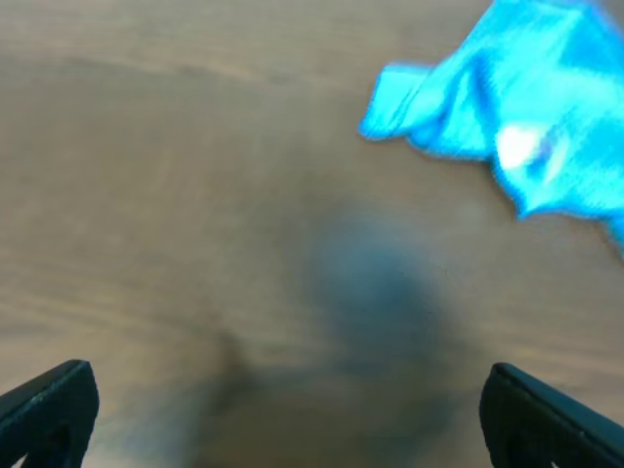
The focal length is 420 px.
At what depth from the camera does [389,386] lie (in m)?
0.186

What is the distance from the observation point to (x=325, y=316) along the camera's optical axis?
0.653 feet

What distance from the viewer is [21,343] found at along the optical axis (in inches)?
7.00

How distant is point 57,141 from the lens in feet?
0.778

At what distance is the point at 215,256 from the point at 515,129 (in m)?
0.173

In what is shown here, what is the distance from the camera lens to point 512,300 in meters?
0.213

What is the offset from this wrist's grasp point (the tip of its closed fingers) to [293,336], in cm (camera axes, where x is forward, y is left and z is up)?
(9.8, 0.2, -1.3)

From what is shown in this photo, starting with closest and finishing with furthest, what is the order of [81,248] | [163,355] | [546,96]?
[163,355] → [81,248] → [546,96]

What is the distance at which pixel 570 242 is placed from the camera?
0.235 m

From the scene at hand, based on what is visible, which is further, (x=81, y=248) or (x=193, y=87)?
(x=193, y=87)

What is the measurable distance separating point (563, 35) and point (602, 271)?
0.128 metres

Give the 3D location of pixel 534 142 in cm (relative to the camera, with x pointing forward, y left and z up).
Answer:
(23.4, -12.0, 4.9)

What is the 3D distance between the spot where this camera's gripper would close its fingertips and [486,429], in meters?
0.047

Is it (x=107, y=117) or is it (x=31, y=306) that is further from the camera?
(x=107, y=117)

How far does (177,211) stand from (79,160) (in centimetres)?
6.8

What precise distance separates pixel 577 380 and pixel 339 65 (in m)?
0.230

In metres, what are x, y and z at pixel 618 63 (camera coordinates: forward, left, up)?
(0.235, -0.164, 0.092)

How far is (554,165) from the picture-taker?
9.21 inches

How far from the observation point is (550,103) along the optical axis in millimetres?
227

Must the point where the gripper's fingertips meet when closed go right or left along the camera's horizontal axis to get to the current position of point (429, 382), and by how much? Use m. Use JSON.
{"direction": "right", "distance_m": 0.058}

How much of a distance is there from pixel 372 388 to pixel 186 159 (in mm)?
157

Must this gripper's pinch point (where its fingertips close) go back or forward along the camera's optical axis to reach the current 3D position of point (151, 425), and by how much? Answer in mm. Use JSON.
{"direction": "forward", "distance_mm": 73}

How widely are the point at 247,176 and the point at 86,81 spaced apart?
13.2cm

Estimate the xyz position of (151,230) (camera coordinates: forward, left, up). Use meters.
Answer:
(0.213, 0.083, 0.002)

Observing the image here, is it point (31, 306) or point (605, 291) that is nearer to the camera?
point (31, 306)

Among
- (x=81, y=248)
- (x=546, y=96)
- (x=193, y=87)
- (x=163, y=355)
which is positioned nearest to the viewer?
(x=163, y=355)

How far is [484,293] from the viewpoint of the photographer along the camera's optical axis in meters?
0.214
